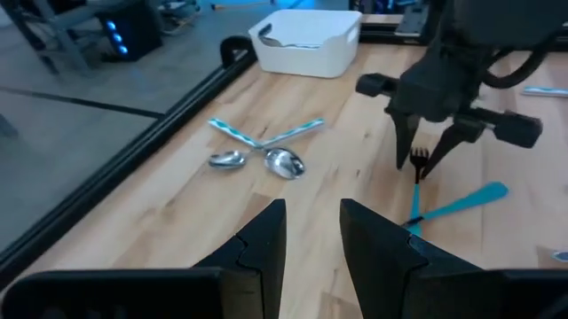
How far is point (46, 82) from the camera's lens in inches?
114.16

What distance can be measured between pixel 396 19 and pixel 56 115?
9.079 ft

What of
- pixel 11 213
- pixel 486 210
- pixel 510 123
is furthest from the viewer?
pixel 11 213

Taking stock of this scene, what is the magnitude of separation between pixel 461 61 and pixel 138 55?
3.477 meters

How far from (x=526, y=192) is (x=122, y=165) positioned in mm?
514

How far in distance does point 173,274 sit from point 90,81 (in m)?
3.437

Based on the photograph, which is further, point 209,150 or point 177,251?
point 209,150

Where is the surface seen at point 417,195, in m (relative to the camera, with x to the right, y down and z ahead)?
(0.149, 0.038, 0.327)

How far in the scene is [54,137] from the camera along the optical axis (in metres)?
2.133

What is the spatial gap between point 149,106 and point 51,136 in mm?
735

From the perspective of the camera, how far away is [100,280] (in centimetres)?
3.5

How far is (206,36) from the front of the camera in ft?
10.721

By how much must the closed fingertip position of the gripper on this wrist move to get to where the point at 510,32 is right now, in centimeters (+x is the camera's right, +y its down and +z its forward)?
(14.2, -10.7, 8.3)

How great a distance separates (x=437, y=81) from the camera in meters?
0.255

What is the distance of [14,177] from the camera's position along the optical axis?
1836 mm

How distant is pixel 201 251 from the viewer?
31.3cm

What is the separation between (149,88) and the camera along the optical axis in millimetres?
2510

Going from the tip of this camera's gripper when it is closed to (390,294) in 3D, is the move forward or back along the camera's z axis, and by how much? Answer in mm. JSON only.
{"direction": "back", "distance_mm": 44}

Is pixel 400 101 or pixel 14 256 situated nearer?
pixel 400 101

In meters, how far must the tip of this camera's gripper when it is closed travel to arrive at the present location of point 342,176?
0.261

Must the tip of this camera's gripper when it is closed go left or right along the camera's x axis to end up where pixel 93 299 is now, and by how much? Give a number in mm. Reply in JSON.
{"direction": "left", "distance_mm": 34}

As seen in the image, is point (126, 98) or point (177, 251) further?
point (126, 98)

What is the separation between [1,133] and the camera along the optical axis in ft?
7.400

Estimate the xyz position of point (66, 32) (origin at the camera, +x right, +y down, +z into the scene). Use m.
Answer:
(-2.051, -1.208, 2.639)

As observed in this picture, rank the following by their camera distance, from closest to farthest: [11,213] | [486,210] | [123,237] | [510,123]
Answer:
[510,123], [486,210], [123,237], [11,213]

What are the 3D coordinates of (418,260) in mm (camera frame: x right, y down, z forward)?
(28, 21, 61)

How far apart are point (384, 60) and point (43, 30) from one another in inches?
135.93
